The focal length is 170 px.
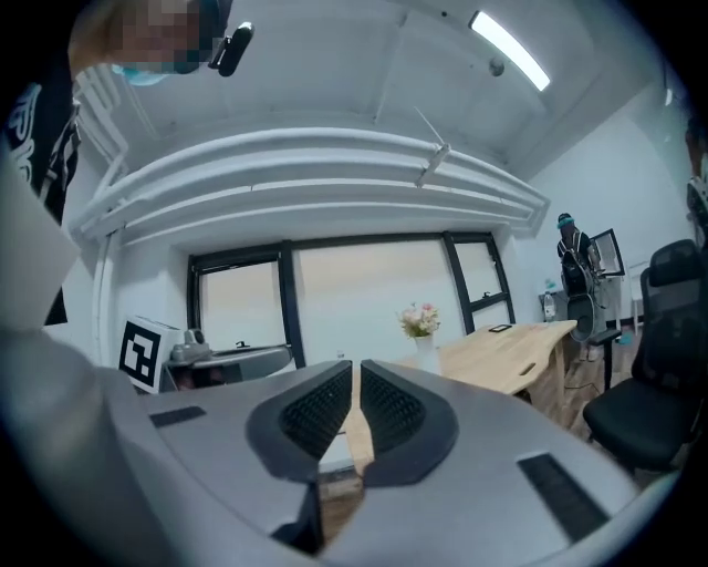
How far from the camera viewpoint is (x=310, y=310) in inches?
52.31

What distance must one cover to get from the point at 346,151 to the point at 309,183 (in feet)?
1.108

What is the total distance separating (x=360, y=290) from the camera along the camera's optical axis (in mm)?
1451

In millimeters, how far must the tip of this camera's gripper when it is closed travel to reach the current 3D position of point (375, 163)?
1170

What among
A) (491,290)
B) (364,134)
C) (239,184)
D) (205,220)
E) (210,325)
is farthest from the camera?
(491,290)

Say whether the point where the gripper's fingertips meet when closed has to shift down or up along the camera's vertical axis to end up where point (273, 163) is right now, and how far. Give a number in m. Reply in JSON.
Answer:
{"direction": "up", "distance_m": 0.739}

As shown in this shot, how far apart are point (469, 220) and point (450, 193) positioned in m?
0.386

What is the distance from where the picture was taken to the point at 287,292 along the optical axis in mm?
1220

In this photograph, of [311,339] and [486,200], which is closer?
[311,339]

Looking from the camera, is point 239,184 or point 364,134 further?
point 239,184

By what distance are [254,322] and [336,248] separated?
0.933 m

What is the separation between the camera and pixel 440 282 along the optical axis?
165.0cm

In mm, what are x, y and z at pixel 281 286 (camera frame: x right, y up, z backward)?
(-582, -42, -1239)

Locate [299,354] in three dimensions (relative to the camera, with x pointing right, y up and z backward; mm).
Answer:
(-420, -550, -1141)

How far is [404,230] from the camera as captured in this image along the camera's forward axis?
1556 mm

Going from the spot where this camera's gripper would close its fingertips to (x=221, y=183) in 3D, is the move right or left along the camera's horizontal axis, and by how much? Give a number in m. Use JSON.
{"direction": "left", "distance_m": 0.812}

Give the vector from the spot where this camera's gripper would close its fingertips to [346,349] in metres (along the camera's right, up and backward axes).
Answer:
(-0.067, -0.519, -1.220)

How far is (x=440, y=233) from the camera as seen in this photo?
171.8cm

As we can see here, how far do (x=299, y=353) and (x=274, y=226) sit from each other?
0.953 m

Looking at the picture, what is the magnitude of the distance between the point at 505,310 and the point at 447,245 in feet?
4.251

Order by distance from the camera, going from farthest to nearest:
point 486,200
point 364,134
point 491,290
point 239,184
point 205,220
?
point 491,290 > point 486,200 > point 205,220 > point 239,184 > point 364,134

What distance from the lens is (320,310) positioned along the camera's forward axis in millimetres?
1346

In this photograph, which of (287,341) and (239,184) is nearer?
(239,184)

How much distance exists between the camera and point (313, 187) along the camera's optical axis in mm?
1087

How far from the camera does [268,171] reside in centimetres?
81.3

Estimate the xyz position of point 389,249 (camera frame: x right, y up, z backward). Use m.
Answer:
(0.337, 0.307, -1.596)

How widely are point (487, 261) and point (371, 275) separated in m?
1.680
